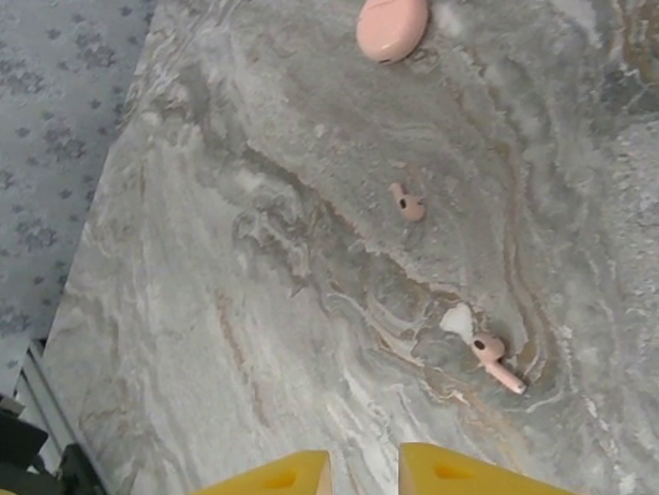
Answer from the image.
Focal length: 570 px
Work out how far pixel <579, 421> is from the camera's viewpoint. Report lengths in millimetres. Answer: About 238 mm.
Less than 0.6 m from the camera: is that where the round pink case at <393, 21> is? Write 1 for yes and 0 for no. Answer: 1
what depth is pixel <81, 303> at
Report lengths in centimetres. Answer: Around 65.3 cm.
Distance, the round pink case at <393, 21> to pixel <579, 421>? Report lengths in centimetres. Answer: Roughly 24.4 cm in a straight line.
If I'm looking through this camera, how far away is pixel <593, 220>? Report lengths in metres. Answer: Close to 0.250 m.
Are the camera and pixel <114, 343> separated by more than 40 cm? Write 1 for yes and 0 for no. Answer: 1
